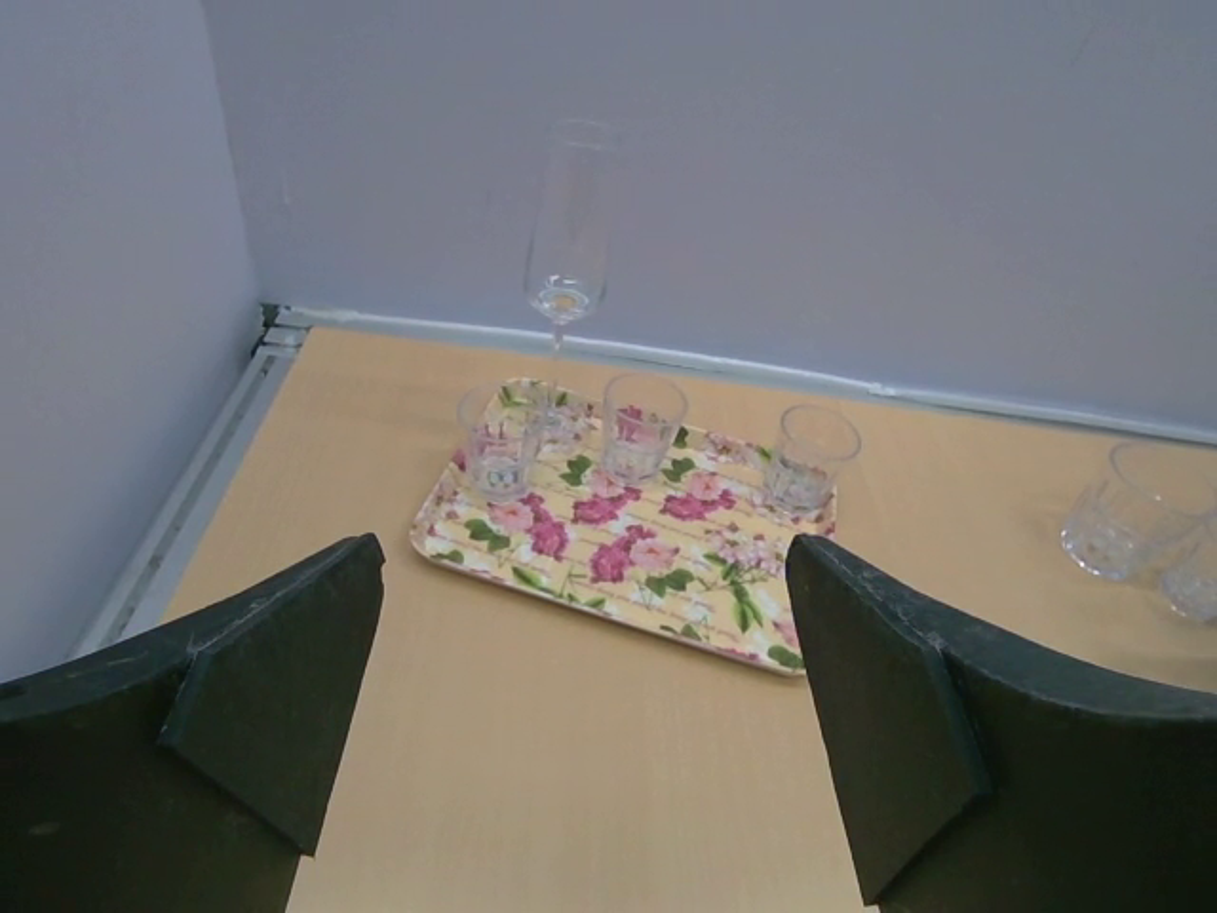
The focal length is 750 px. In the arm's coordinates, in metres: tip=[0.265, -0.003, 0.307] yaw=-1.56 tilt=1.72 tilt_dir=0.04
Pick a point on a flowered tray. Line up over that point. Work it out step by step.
Flowered tray: at (677, 556)
Going straight down, the gripper lands: below the picture
Gap right in the picture ≈ 0.101 m
Gap up in the picture ≈ 0.261 m
Picture right, in the arm's axes = (cos(yaw), sin(yaw)) = (cos(-1.56), sin(-1.56)) = (0.011, -1.000)
Picture up, in the arm's axes = (-sin(yaw), cos(yaw)) = (1.000, 0.011)
Move = gap right × picture right + gap up × picture up = 0.101 × (0.011, -1.000) + 0.261 × (1.000, 0.011) = (0.262, -0.098) m
Target = tip + move = (0.265, -0.003) + (0.262, -0.098) = (0.527, -0.101) m
Distance to move = √(0.262² + (-0.098)²) = 0.280 m
Lined up already (within 0.02 m)? 0.280 ≥ 0.02, so no
